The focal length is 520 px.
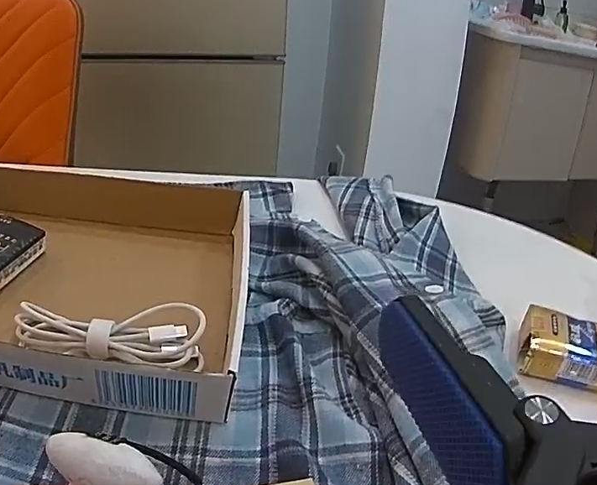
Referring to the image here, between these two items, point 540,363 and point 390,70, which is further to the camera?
point 390,70

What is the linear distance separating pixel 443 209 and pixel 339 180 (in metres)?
0.107

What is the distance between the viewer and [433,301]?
0.320m

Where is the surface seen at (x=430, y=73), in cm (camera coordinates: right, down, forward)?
(34.4, -40.1, 121.6)

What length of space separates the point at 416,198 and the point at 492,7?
1.369 meters

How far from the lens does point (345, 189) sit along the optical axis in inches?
18.93

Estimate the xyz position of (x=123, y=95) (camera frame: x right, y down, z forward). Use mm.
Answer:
(-372, -314, 1026)

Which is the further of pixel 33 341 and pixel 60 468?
pixel 33 341

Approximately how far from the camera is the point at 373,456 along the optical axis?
0.241 m

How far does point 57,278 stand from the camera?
0.321 metres

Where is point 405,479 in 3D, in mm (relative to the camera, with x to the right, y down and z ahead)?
(55, 112, 223)

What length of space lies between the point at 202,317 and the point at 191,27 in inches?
34.09

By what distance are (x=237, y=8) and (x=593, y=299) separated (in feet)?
2.880

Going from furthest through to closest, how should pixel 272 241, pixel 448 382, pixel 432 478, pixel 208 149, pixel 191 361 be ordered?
1. pixel 208 149
2. pixel 272 241
3. pixel 191 361
4. pixel 432 478
5. pixel 448 382

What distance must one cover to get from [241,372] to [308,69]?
1.471 metres

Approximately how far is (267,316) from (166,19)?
849 mm

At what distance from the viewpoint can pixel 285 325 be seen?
0.310m

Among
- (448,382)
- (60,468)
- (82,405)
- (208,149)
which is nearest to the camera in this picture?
(448,382)

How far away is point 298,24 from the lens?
153.2 cm

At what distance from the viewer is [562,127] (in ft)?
4.512

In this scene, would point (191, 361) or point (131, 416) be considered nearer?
point (131, 416)

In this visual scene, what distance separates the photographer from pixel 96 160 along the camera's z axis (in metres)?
1.095

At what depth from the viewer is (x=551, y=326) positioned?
311mm
